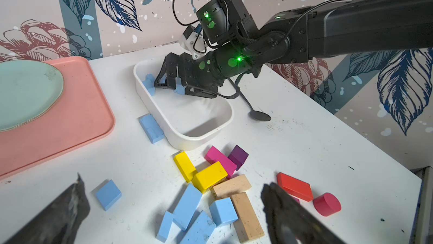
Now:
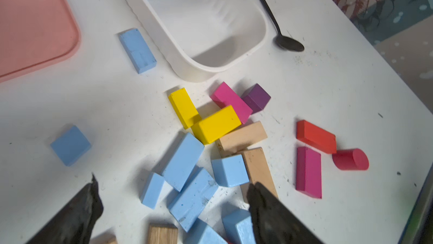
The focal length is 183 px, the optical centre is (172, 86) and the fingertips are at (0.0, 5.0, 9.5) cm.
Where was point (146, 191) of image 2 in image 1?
[159, 228]
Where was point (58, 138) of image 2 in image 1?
[99, 190]
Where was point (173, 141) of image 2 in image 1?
[179, 192]
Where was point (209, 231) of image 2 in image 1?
out of view
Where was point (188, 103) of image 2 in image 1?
[188, 163]
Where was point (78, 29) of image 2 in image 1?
[113, 116]
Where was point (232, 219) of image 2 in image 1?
out of view
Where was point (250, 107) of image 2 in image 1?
[235, 163]
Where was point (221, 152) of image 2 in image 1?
[216, 199]
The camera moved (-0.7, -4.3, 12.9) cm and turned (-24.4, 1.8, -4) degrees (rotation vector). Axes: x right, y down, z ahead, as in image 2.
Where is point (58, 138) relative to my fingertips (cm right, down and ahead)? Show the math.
Same point in image 1: (99, 190)
Lens distortion: small
With the camera's turn undone = (99, 190) rotated by (24.4, -1.8, 4) degrees = (98, 99)
Disparity in x = 98 - 58 = 40 px
Pixels from centre = 98 - 172 = -74 px
Depth = (focal length × move right - pixels from centre × move ahead) / disparity = (183 × (-0.7) - (-74) × 12.9) / 40 = (-128.1 - (-954.6)) / 40 = 826.5 / 40 = 20.7 cm
Right of the camera ≈ -12.9 cm
Down from the camera ≈ 5.5 cm
From the fingertips = (right, down, depth) - fingertips = (-12.9, 5.5, 20.7) - (0.0, 5.0, 9.5) = (-12.9, 0.5, 11.2) cm
Would the fingertips close on that exact spot? no
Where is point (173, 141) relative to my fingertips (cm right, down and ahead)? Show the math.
Same point in image 1: (179, 192)
Lens distortion: small, but non-square pixels can throw off triangulation
Depth ≈ 24.4 cm
Right of the camera ≈ 0.2 cm
Down from the camera ≈ 6.8 cm
From the fingertips = (right, down, depth) - fingertips = (0.2, 6.8, 24.4) - (0.0, 5.0, 9.5) = (0.2, 1.8, 14.9) cm
Would the fingertips close on that exact spot? no
